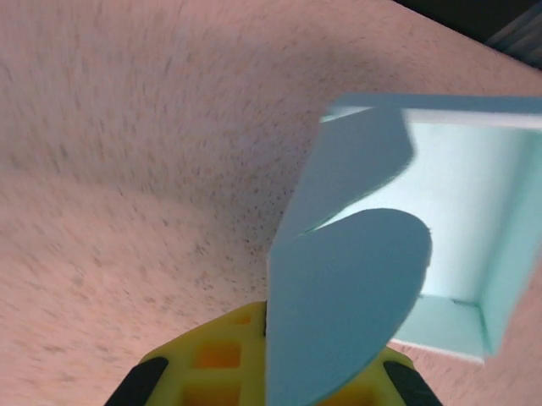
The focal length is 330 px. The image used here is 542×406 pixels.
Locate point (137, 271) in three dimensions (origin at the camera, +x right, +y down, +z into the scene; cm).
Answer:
(-8.6, 4.4, 21.3)

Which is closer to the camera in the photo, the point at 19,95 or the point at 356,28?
the point at 19,95

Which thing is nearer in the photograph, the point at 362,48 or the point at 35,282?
the point at 35,282

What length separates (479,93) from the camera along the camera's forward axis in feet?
1.33

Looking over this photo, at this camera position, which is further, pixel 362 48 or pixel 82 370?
pixel 362 48

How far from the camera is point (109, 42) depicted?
24.3 centimetres

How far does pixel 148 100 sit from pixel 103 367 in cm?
18.1

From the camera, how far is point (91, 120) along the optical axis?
22.4cm

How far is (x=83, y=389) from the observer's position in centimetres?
18.7

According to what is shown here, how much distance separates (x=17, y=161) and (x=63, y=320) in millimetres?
102

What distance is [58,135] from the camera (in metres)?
0.21

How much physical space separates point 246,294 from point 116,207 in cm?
10.7

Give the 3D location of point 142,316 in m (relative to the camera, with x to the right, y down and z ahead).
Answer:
(-0.081, 0.072, 0.208)

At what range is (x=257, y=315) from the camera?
80 millimetres

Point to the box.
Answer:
(457, 194)

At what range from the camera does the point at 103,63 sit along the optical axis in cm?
23.7

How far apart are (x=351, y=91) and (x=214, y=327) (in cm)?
29.8

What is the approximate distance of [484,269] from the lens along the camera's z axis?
0.698 feet
